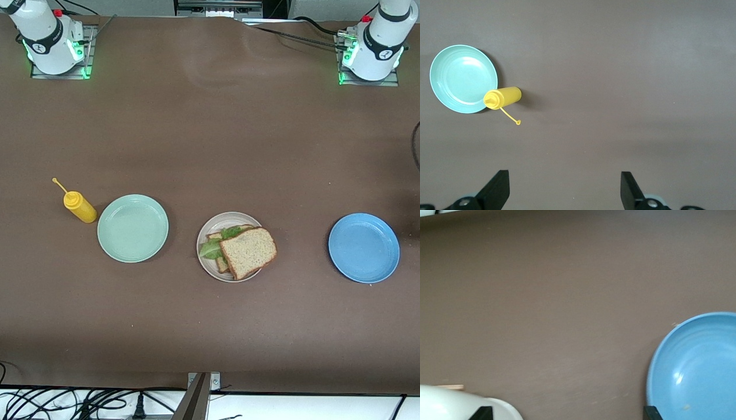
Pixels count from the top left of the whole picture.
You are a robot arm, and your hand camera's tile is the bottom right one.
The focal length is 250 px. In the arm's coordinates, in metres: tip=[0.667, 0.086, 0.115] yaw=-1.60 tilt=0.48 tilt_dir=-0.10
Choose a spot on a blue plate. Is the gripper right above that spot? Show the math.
Blue plate: pixel (727, 372)
Going straight down, the gripper lands at: (572, 415)
Gap right in the image: about 0.185 m
Gap up in the image: about 0.042 m
Image right, in the arm's axes = (cos(yaw), sin(yaw)) = (cos(-1.60), sin(-1.60)) = (-0.029, -1.000)
Image up, in the arm's axes = (-sin(yaw), cos(yaw)) = (1.000, -0.029)
Move = gap right * image right + gap up * image up = 0.185 * (-0.029, -1.000) + 0.042 * (1.000, -0.029) = (0.037, -0.186) m
Target = tip + move = (0.667, 0.086) + (0.037, -0.186) = (0.704, -0.100) m
Distance to move = sqrt(0.037^2 + (-0.186)^2) = 0.190 m
Lined up (within 0.02 m)? 0.190 >= 0.02, so no
